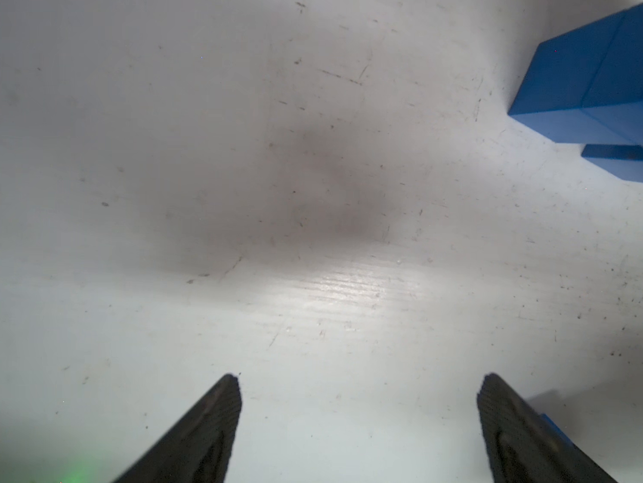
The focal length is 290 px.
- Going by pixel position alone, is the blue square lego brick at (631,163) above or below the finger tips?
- In the picture, the blue square lego brick at (631,163) is above the finger tips.
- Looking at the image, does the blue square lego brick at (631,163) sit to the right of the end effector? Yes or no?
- Yes
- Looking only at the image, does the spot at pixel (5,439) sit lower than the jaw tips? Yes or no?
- Yes.
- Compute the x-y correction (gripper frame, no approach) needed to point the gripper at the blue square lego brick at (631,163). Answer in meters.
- You'd move 0.120 m right and 0.053 m up.
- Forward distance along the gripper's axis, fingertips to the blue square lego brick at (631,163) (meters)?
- Around 0.062 m forward.
